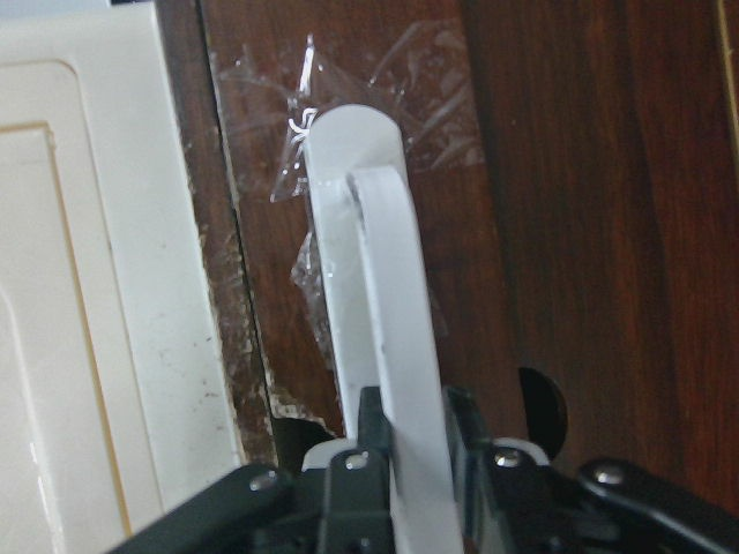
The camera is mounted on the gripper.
Prompt: If I'm looking through this camera, how far away is the white bar handle near <387, 289>?
Response: about 0.130 meters

Prompt: Distance of the surface at <392, 478> from the lens?
Response: about 0.128 meters

Prompt: What is the direct line distance between the white bar handle near <387, 289> and the surface at <333, 240>?
Response: about 0.033 meters

Prompt: I'm trying to figure out if the surface at <454, 51> or the surface at <506, 537> is closer to the camera. Which?
Response: the surface at <506, 537>

Prompt: What's the distance to the surface at <270, 150> from the camera position?
Response: about 0.166 meters

Prompt: is the surface at <119, 200> further away than 0.2 meters from cam
Yes or no?
Response: no

